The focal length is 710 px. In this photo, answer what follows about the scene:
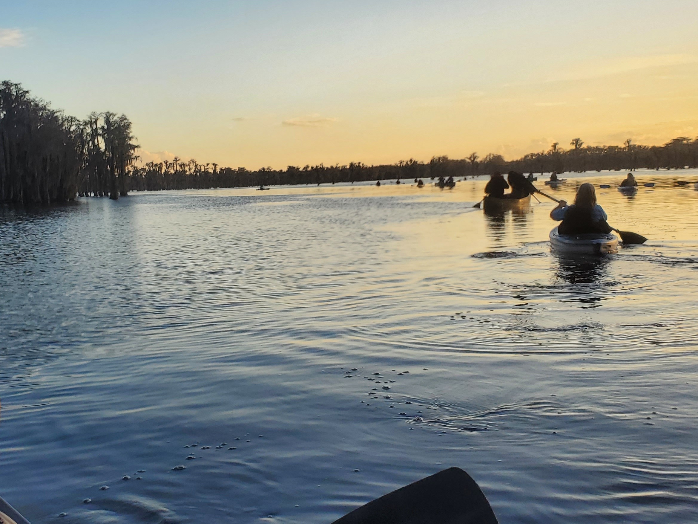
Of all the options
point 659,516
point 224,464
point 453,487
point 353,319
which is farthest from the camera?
point 353,319

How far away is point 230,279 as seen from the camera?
574 inches

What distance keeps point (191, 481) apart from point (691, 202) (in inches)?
1439

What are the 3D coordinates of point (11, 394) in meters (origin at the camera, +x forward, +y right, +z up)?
(6.70, -3.35, -1.31)

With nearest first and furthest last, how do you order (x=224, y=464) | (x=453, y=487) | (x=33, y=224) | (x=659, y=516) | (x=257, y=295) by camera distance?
(x=453, y=487) < (x=659, y=516) < (x=224, y=464) < (x=257, y=295) < (x=33, y=224)

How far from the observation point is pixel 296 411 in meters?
6.07

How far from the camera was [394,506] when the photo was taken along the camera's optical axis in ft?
9.29

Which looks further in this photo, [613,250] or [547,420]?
[613,250]

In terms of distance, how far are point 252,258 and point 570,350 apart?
1156cm

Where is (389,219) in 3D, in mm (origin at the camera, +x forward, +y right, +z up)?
(33128, 1798, 1977)

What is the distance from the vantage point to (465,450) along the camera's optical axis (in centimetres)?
512

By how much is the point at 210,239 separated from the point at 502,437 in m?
21.1

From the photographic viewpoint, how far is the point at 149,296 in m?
12.5

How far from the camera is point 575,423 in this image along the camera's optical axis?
564cm

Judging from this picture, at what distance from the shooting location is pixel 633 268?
14.3 meters

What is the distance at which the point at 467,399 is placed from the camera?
632 centimetres

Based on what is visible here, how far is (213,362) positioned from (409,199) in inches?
2042

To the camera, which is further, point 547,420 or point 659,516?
point 547,420

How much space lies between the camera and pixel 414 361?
7694 millimetres

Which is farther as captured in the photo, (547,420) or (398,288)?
(398,288)

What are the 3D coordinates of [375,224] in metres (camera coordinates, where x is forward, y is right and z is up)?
(30.40, 1.08, 1.61)

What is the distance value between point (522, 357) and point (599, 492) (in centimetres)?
334

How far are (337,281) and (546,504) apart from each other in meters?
9.71
